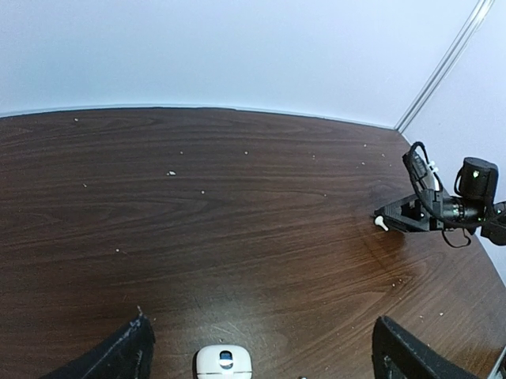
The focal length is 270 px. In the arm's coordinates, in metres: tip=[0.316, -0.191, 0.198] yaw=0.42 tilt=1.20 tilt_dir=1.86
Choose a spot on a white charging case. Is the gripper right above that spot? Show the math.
White charging case: at (218, 361)
Where the gripper would land: (205, 370)
Error right in the picture ≈ 0.012 m
Error up in the picture ≈ 0.010 m
Picture right, in the arm's axes = (cos(yaw), sin(yaw)) = (cos(0.42), sin(0.42)) = (0.913, 0.408)
Picture up, in the arm's axes = (-sin(yaw), cos(yaw)) = (-0.408, 0.913)
Move = error right × picture right + error up × picture up = 0.012 × (0.913, 0.408) + 0.010 × (-0.408, 0.913) = (0.007, 0.014) m
Target = tip + move = (0.316, -0.191) + (0.007, 0.014) = (0.323, -0.177) m
Distance to move = √(0.007² + 0.014²) = 0.016 m
Lined up (within 0.02 m)? 0.016 < 0.02, so yes
